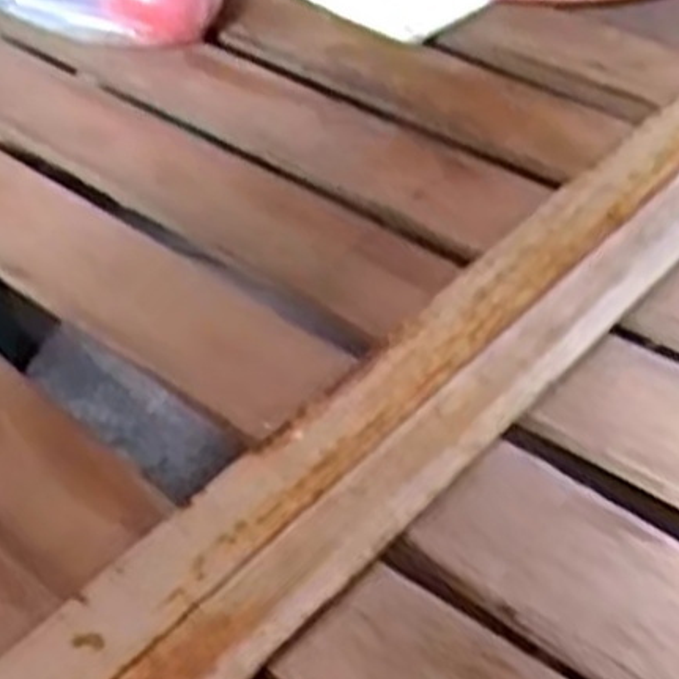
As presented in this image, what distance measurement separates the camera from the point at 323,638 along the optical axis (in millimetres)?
404

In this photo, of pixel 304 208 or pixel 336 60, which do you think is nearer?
pixel 304 208

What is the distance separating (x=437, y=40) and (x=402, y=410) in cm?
30.6

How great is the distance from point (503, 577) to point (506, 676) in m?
0.04

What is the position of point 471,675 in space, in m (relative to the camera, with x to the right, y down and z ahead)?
(0.040, 0.105, 0.394)

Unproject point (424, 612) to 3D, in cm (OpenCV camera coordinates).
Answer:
(2.7, 8.9, 41.2)

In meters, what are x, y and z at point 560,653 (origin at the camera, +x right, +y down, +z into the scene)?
(0.069, 0.099, 0.401)

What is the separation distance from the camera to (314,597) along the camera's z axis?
41.6cm

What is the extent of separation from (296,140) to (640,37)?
0.22 metres

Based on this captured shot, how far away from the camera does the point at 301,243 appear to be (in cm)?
55.9

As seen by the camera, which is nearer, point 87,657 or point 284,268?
point 87,657

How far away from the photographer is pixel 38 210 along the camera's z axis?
0.56 m

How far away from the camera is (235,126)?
64.6 centimetres

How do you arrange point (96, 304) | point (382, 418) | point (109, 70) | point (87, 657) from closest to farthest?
1. point (87, 657)
2. point (382, 418)
3. point (96, 304)
4. point (109, 70)

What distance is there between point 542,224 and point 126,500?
9.24 inches

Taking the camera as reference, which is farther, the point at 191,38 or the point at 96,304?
the point at 191,38

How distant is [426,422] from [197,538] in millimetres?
102

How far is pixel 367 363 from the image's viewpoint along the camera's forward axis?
1.651 ft

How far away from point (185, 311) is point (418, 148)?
16.3 cm

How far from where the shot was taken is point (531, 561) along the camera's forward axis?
0.42 meters

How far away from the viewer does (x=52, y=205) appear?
1.850 ft

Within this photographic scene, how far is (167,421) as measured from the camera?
3.247 feet

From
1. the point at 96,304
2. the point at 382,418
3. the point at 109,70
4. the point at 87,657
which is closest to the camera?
the point at 87,657
